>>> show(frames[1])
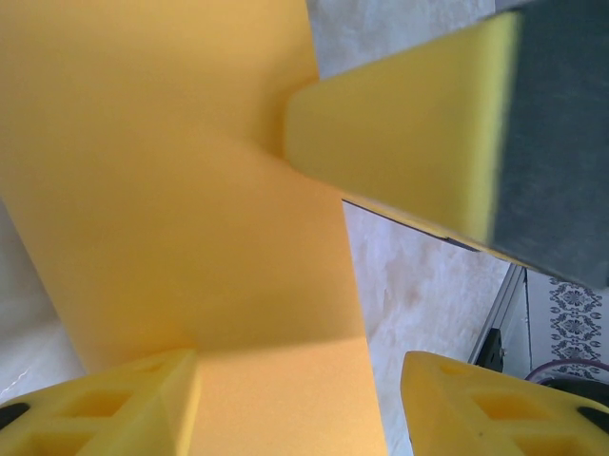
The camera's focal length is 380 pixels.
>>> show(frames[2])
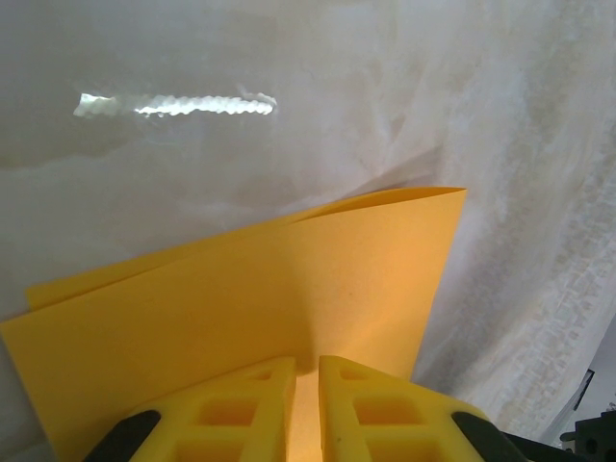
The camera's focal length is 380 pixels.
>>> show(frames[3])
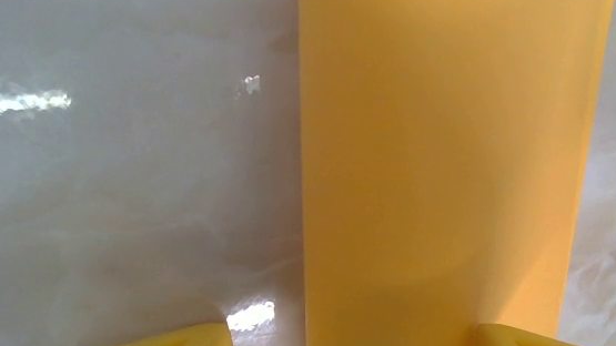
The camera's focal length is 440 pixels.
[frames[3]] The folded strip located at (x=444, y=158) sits 44 millimeters from the gripper's fingertips.
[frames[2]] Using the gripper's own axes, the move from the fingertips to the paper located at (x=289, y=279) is 3 millimeters left, 29 millimeters up and 2 millimeters back.
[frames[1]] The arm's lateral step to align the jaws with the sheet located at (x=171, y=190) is 33 millimeters left.
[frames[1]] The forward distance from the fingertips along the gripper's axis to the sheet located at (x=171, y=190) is 19 millimeters.
